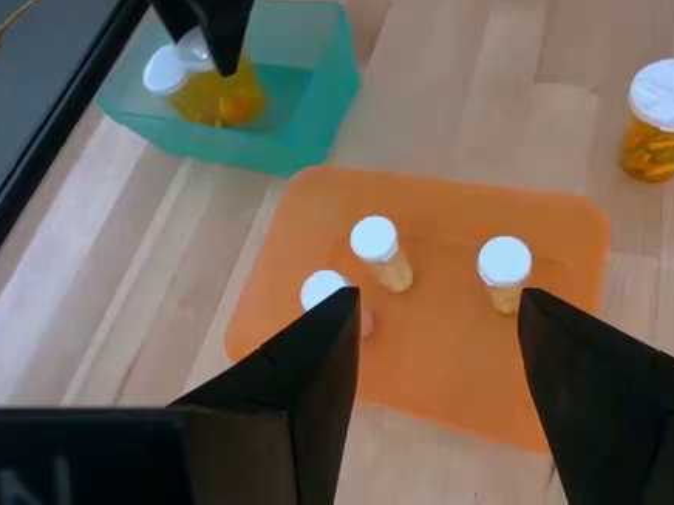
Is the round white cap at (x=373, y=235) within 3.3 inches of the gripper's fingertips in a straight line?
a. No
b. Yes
a
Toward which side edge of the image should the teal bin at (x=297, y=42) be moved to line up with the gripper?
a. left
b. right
b
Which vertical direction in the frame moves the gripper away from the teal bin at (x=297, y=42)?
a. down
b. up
a
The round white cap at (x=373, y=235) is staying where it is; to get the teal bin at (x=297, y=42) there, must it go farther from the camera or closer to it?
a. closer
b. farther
a
